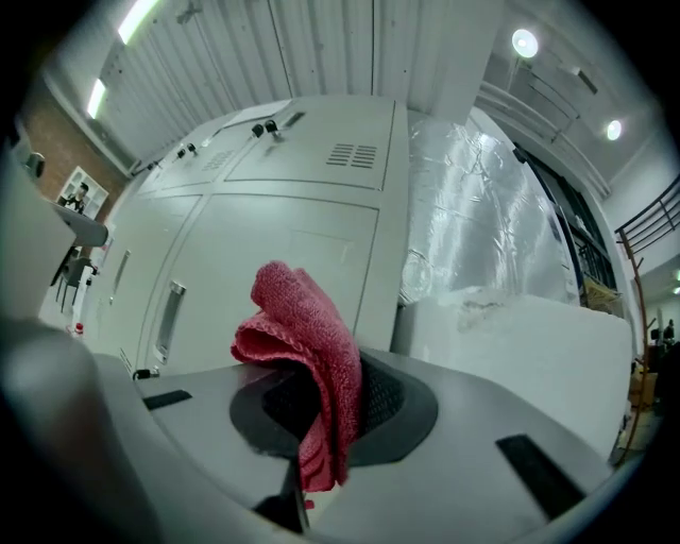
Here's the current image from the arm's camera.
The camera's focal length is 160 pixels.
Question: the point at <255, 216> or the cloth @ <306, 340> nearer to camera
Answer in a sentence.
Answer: Of the point at <255, 216> and the cloth @ <306, 340>, the camera is closer to the cloth @ <306, 340>.

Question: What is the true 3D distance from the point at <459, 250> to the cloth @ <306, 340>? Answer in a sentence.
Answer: The segment joining the point at <459, 250> and the cloth @ <306, 340> has a length of 26.7 centimetres.

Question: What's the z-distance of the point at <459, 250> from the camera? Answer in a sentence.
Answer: The photo places the point at <459, 250> at a depth of 22.3 centimetres.

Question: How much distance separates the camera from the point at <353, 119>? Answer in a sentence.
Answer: From the lens, the point at <353, 119> is about 26.2 centimetres away.

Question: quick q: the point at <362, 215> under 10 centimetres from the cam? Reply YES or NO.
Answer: NO.

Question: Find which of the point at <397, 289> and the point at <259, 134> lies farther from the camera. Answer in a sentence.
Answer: Measured from the camera, the farther of the point at <397, 289> and the point at <259, 134> is the point at <259, 134>.

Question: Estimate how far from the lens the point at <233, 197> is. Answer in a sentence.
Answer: Seen from the camera, the point at <233, 197> lies at a depth of 20.1 centimetres.

